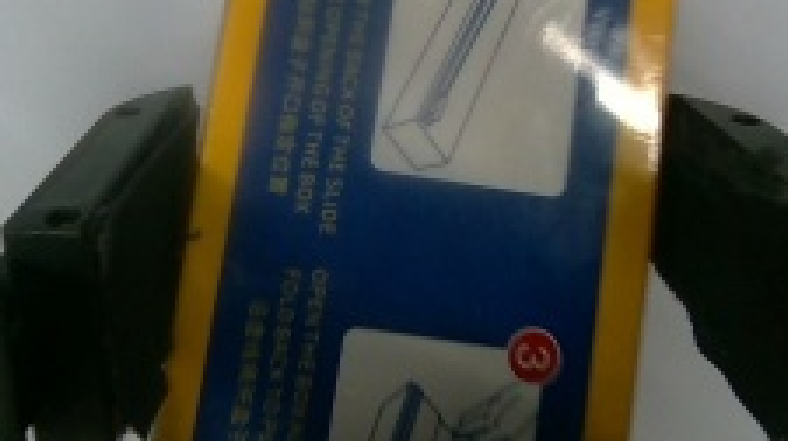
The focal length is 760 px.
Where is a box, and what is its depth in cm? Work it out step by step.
Location: (397, 365)
Endpoints: (214, 88), (656, 137)
Span in pixels = √((656 − 214)² + (137 − 88)²) = 445 px
True span ≈ 4.6 cm
Distance from the camera = focal length × true span ÷ span in pixels = 760 × 4.6 ÷ 445 = 7.9 cm
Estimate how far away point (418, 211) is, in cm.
7.6
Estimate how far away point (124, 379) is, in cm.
6.9
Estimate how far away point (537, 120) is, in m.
0.08
